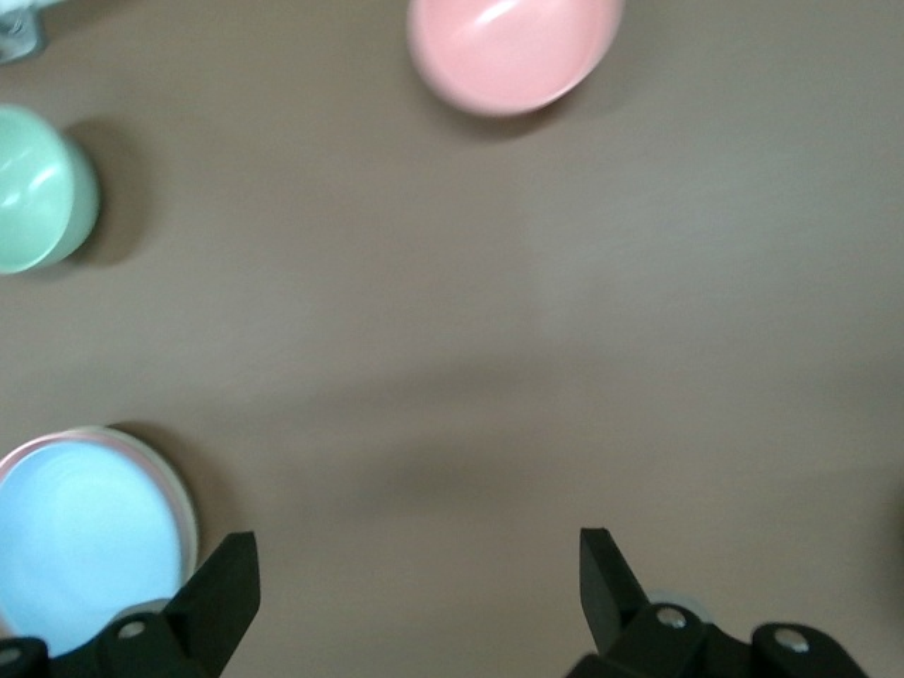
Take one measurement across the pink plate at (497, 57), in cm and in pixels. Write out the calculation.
Real size ≈ 13.3 cm
Edges: (413, 57), (601, 57)
Size in pixels = 601 − 413 = 188 px
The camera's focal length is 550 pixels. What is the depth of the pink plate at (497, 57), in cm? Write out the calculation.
Distance = focal length × real size ÷ size in pixels = 550 × 13.3 ÷ 188 = 38.9 cm
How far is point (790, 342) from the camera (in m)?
0.399
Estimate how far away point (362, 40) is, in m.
0.443
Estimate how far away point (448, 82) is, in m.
0.397
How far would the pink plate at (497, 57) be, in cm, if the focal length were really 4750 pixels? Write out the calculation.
Distance = focal length × real size ÷ size in pixels = 4750 × 13.3 ÷ 188 = 336.0 cm
